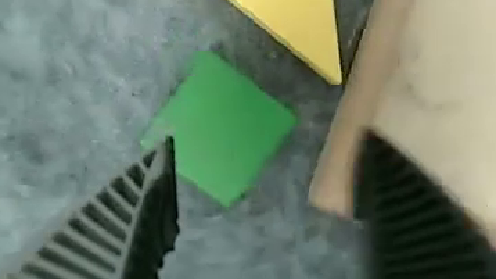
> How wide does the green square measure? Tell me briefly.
The green square measures 3.4 cm across.
